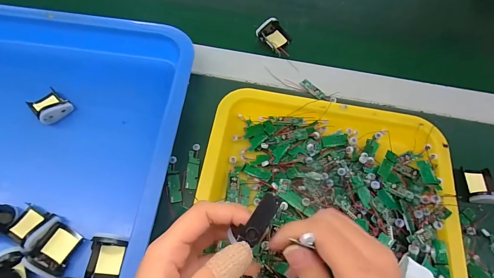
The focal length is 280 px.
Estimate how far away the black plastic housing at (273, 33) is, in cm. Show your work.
Edges: (263, 22), (284, 47)
Physical span ~ 4.8 cm
Span in pixels = sqrt((284 - 263)**2 + (47 - 22)**2) = 33 px
Distance = focal length * physical span / span in pixels = 280 * 4.8 / 33 = 40.7 cm
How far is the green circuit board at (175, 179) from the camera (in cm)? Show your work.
Edges: (171, 156), (175, 203)
Physical span ~ 5.2 cm
Span in pixels = sqrt((175 - 171)**2 + (203 - 156)**2) = 47 px
Distance = focal length * physical span / span in pixels = 280 * 5.2 / 47 = 31.0 cm
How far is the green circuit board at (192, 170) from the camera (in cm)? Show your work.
Edges: (195, 152), (190, 189)
Physical span ~ 4.3 cm
Span in pixels = sqrt((195 - 190)**2 + (189 - 152)**2) = 37 px
Distance = focal length * physical span / span in pixels = 280 * 4.3 / 37 = 32.5 cm
